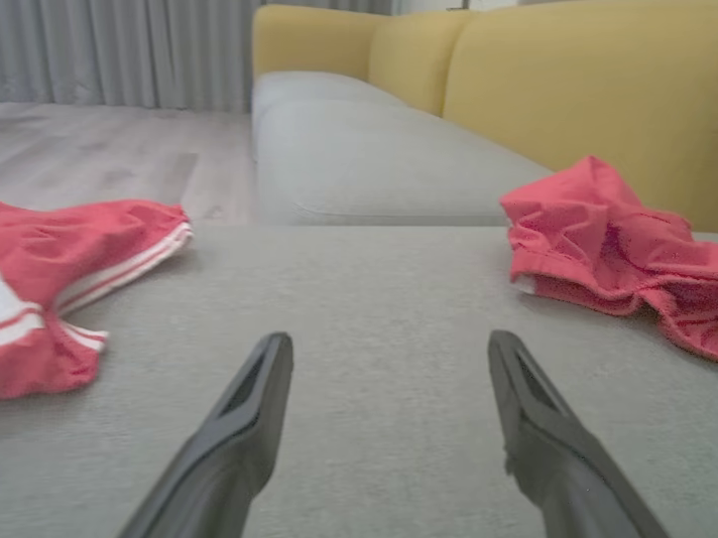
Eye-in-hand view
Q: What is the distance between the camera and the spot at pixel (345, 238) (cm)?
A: Close to 45.6cm.
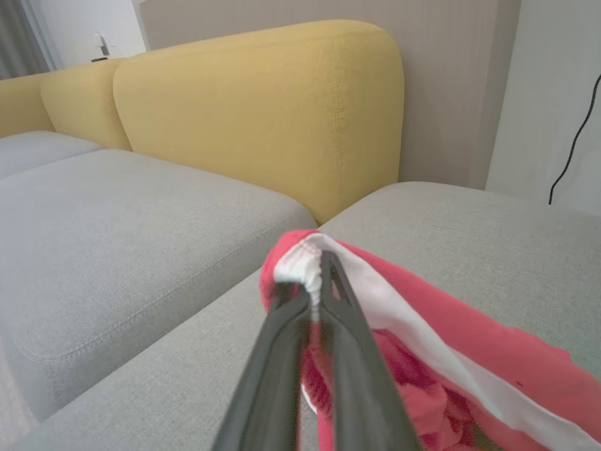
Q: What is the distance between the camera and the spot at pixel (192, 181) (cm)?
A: Close to 82.6cm.
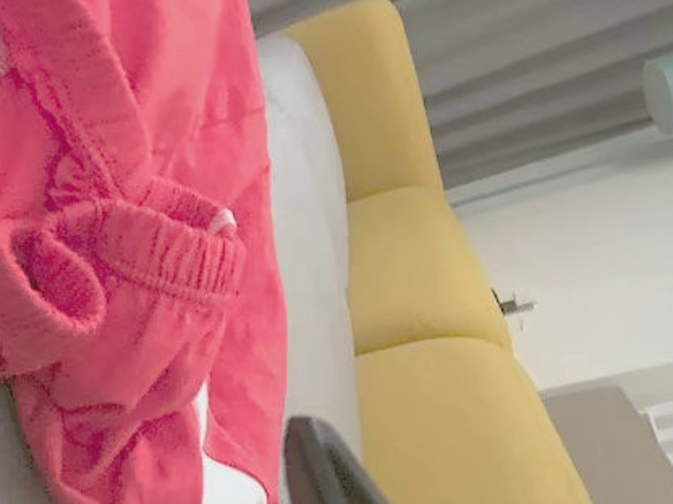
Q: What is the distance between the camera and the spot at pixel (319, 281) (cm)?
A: Close to 124.3cm.
